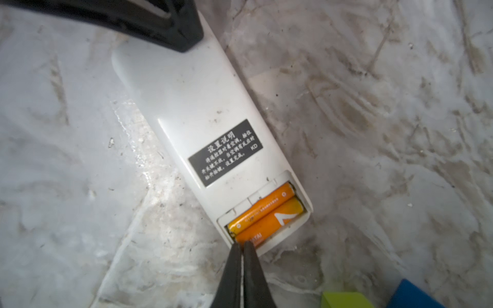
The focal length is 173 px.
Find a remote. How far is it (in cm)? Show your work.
Pixel: (186, 106)
Opposite edges: (174, 160), (256, 108)
Apparent span = √((256 - 174)² + (160 - 108)²) = 97 px
Real span ≈ 5.0 cm
Depth = focal length · real span / apparent span = 173 · 5.0 / 97 = 8.9 cm
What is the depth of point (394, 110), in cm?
11.9
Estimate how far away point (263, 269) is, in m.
0.114
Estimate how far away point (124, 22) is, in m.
0.066
